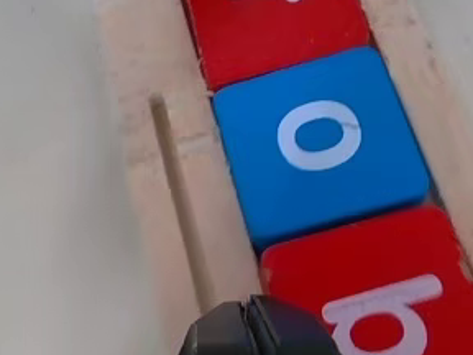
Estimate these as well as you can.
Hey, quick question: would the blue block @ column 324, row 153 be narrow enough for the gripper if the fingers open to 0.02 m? no
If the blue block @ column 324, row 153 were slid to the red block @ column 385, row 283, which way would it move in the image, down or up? down
